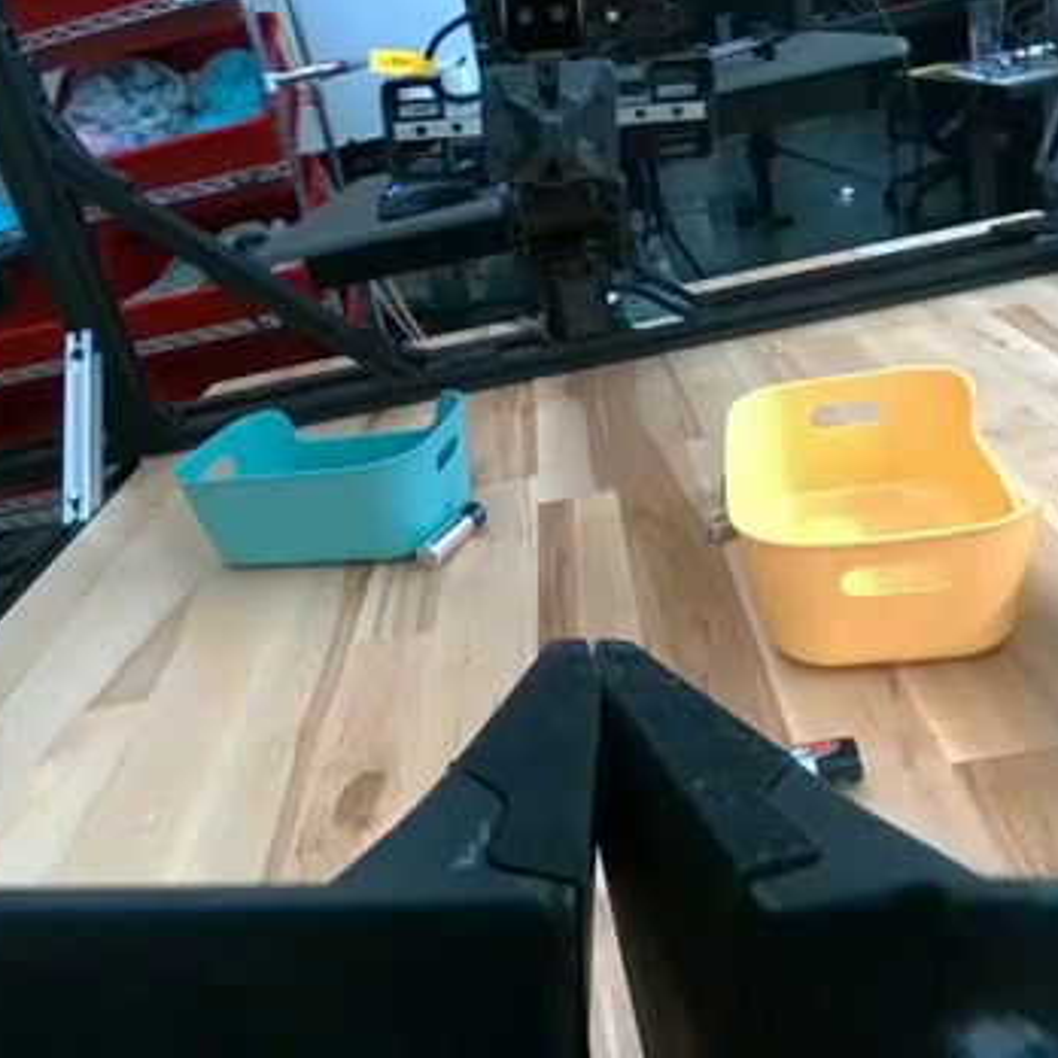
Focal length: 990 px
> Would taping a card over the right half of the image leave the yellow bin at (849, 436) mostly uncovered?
No
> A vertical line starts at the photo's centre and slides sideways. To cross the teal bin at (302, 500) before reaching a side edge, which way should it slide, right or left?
Left
